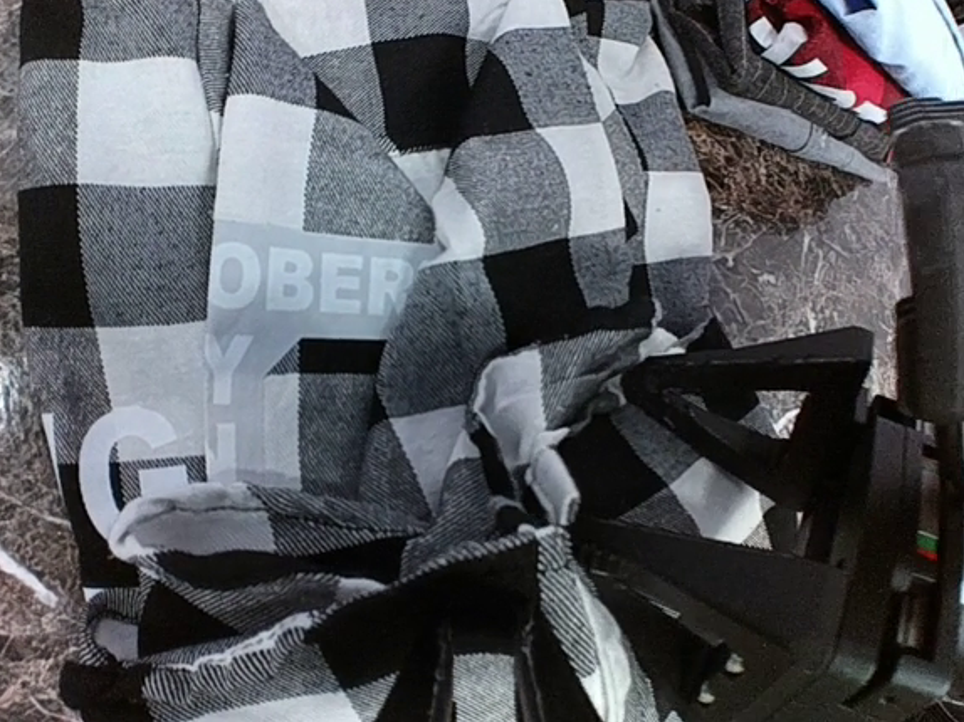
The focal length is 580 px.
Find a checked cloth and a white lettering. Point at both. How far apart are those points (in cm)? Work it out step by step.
Checked cloth: at (365, 209), depth ≈ 15.2 cm
White lettering: at (331, 279), depth ≈ 14.7 cm
Offset in the image plane ≈ 2.1 cm
Depth offset = 15.2 − 14.7 = 0.5 cm
Straight-line distance = √(offset in the image plane² + depth offset²) = √(2.1² + 0.5²) = 2.2 cm
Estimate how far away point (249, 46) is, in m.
0.13
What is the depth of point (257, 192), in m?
0.13
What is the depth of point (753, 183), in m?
0.26
